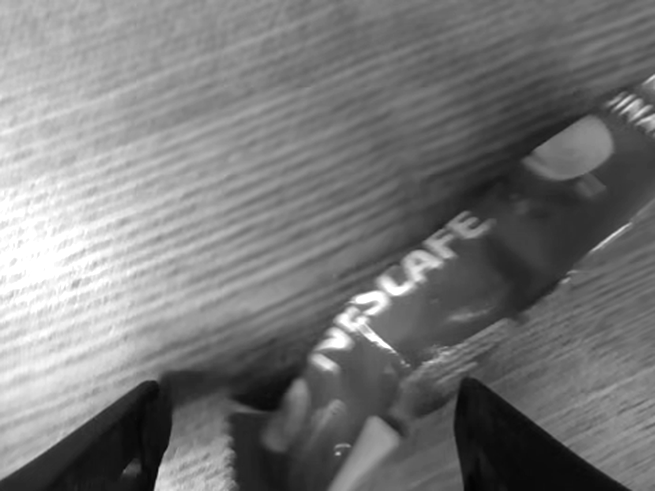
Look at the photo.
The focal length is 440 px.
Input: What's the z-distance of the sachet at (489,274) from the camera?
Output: around 9.4 centimetres
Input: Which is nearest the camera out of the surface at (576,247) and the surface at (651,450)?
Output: the surface at (576,247)
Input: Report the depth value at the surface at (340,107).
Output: around 9.9 centimetres
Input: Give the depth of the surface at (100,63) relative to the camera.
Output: around 9.1 centimetres
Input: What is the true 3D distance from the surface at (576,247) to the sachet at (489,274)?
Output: around 1.8 centimetres
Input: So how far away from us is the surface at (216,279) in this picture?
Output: around 9.8 centimetres
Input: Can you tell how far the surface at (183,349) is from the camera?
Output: around 9.8 centimetres
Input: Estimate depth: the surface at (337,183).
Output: around 10.1 centimetres
